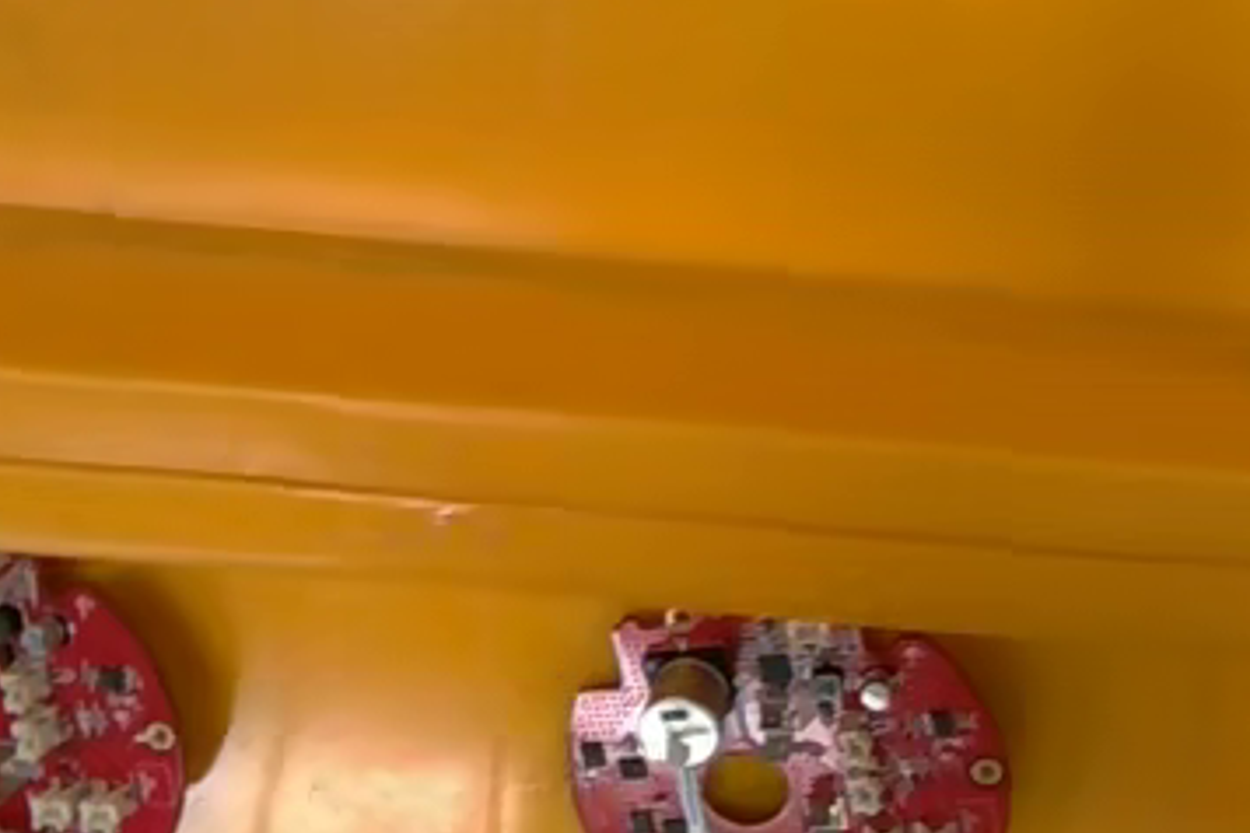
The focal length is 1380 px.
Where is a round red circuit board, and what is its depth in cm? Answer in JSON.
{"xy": [887, 782], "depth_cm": 27.8}
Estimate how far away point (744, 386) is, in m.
0.216
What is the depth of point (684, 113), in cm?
25.2
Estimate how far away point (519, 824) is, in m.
0.298
